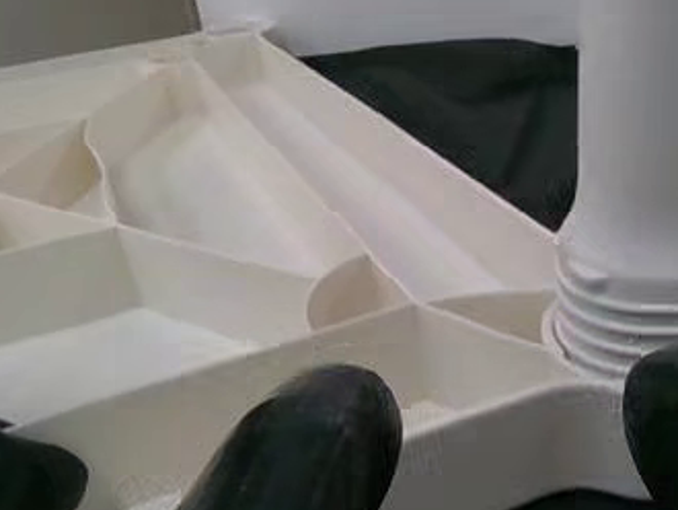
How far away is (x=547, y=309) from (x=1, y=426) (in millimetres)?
135

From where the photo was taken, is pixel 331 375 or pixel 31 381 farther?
pixel 31 381

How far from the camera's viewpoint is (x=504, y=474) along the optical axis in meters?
0.18

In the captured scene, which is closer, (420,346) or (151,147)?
(420,346)

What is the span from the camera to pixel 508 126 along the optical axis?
406 mm

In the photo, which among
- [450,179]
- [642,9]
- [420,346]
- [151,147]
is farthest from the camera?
[151,147]

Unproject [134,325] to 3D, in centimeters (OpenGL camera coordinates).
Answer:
(-7.0, -2.5, -29.4)

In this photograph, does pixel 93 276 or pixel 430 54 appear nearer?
pixel 93 276

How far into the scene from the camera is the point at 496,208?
0.865 ft

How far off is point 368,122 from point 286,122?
0.10 meters

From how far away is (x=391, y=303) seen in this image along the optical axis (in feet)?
0.75

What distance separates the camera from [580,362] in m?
0.18

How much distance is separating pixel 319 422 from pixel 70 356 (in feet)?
0.73

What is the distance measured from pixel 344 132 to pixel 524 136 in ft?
0.28

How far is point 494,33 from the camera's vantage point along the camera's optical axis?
0.55 m

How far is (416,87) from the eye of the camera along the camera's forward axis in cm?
48.8

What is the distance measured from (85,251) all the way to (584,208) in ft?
0.60

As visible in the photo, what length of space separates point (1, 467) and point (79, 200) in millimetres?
211

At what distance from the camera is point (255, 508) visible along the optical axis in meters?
0.07

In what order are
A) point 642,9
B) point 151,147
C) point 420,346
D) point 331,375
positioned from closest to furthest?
1. point 331,375
2. point 642,9
3. point 420,346
4. point 151,147

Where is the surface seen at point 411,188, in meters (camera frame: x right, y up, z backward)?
(0.030, 0.027, -0.338)

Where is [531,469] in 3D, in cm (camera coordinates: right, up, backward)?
(4.3, -4.8, -18.0)

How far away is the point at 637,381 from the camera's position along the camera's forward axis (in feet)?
0.32
